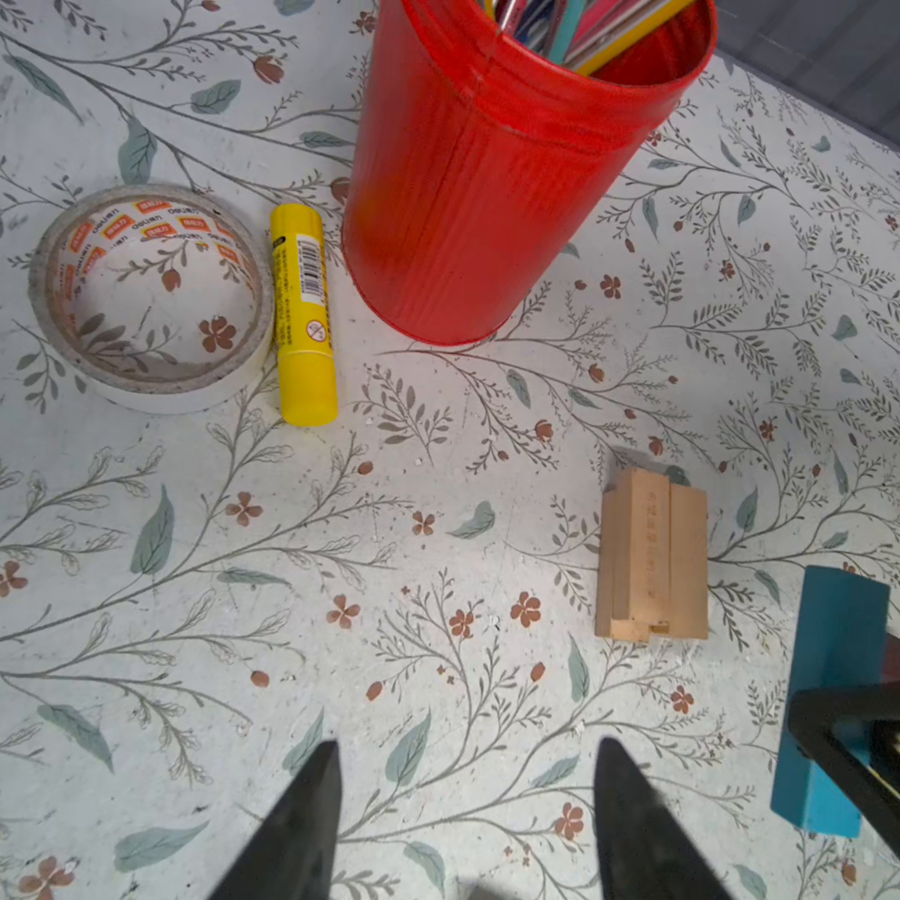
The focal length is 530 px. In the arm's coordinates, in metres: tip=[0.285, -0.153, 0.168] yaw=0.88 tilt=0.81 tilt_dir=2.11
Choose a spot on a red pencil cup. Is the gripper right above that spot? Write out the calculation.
Red pencil cup: at (487, 178)
Where the gripper would land: (343, 691)
Gap right in the image ≈ 0.024 m
Gap up in the image ≈ 0.166 m
Image right, in the arm's axes = (cos(yaw), sin(yaw)) = (cos(0.88), sin(0.88)) = (0.637, 0.771)
Image up, in the arm's axes = (-sin(yaw), cos(yaw)) = (-0.771, 0.637)
Move = gap right * image right + gap up * image up = 0.024 * (0.637, 0.771) + 0.166 * (-0.771, 0.637) = (-0.113, 0.124) m
New position = tip + move = (0.285, -0.153) + (-0.113, 0.124) = (0.172, -0.029) m
Length of the move = sqrt((-0.113)^2 + 0.124^2) = 0.168 m
Lined up (within 0.02 m)? 0.168 >= 0.02, so no
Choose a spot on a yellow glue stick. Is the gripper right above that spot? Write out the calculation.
Yellow glue stick: at (304, 318)
Where the gripper would land: (343, 691)
Gap right in the image ≈ -0.032 m
Gap up in the image ≈ 0.153 m
Image right, in the arm's axes = (cos(yaw), sin(yaw)) = (cos(0.88), sin(0.88)) = (0.637, 0.771)
Image up, in the arm's axes = (-sin(yaw), cos(yaw)) = (-0.771, 0.637)
Move = gap right * image right + gap up * image up = -0.032 * (0.637, 0.771) + 0.153 * (-0.771, 0.637) = (-0.138, 0.073) m
New position = tip + move = (0.285, -0.153) + (-0.138, 0.073) = (0.147, -0.080) m
Length of the move = sqrt((-0.138)^2 + 0.073^2) = 0.156 m
Lined up (within 0.02 m)? 0.156 >= 0.02, so no
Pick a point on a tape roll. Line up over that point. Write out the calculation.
Tape roll: at (153, 296)
Where the gripper would land: (343, 691)
Gap right in the image ≈ -0.098 m
Gap up in the image ≈ 0.164 m
Image right, in the arm's axes = (cos(yaw), sin(yaw)) = (cos(0.88), sin(0.88)) = (0.637, 0.771)
Image up, in the arm's axes = (-sin(yaw), cos(yaw)) = (-0.771, 0.637)
Move = gap right * image right + gap up * image up = -0.098 * (0.637, 0.771) + 0.164 * (-0.771, 0.637) = (-0.189, 0.029) m
New position = tip + move = (0.285, -0.153) + (-0.189, 0.029) = (0.096, -0.124) m
Length of the move = sqrt((-0.189)^2 + 0.029^2) = 0.191 m
Lined up already (within 0.02 m)? 0.191 >= 0.02, so no
